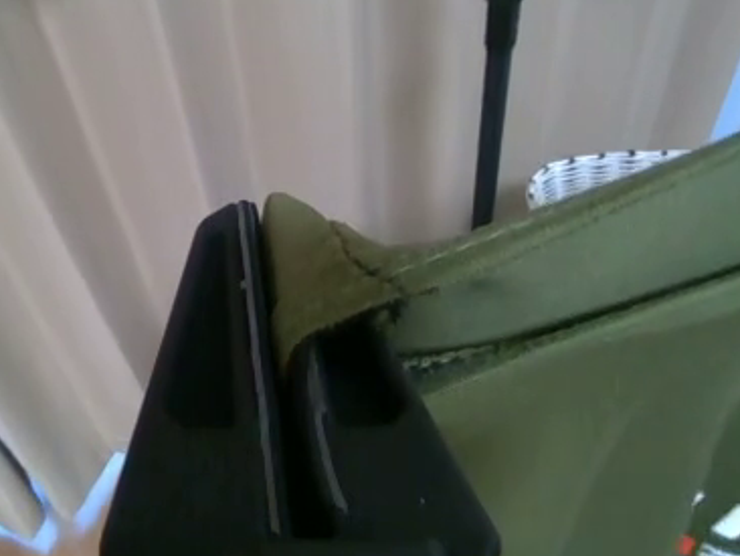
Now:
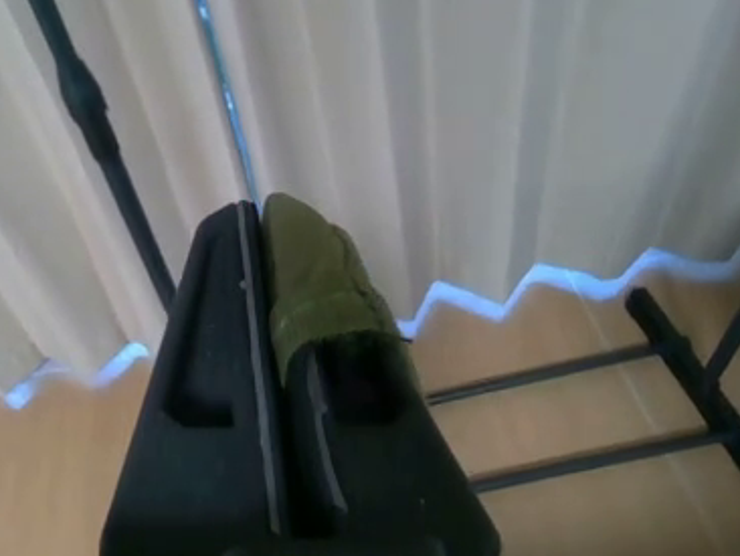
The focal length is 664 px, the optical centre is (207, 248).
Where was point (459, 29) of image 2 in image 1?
[127, 158]
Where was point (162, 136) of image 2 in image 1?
out of view
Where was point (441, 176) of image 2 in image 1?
[159, 306]
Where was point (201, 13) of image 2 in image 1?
out of view
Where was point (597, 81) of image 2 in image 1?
[280, 189]
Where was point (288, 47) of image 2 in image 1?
out of view
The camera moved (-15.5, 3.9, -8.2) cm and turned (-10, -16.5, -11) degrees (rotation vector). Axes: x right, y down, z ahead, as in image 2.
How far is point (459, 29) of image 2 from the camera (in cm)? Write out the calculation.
In image 1: (127, 158)
Lens distortion: small
Without the rotation = (127, 158) rotated by (10, 16.5, 11) degrees = (351, 38)
Disparity in x = 351 − 459 = -108 px
Pixels from centre = 351 − 207 = 144 px
Depth = (focal length × move right − pixels from centre × move ahead) / disparity = (664 × (-15.5) − 144 × (-8.2)) / (-108) = (-10292 − (-1180.8)) / (-108) = -9111.2 / (-108) = 84.4 cm
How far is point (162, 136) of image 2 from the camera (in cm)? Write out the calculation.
In image 1: out of view, so can't triangulate
Depth by eye ≈ 94.6 cm
